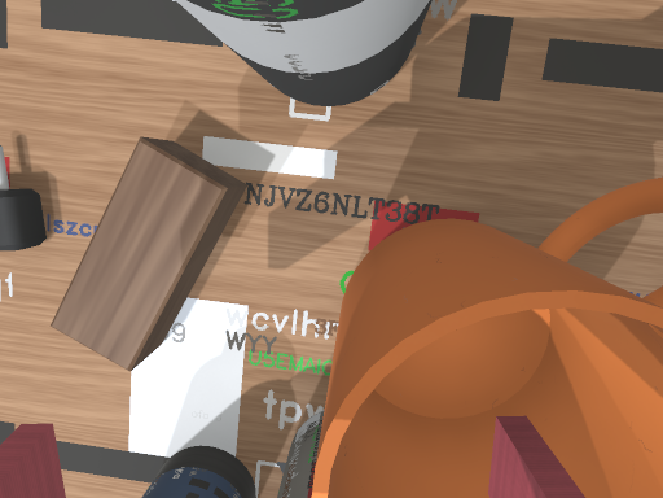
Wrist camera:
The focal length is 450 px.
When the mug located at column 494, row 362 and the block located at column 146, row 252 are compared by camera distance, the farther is the mug.
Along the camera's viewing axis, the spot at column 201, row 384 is twenty centimetres out.
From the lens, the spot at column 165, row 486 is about eighteen centimetres away.
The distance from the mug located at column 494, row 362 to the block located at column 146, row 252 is fourteen centimetres.
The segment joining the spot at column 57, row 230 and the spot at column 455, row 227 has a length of sixteen centimetres.
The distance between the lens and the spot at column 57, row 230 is nineteen centimetres.
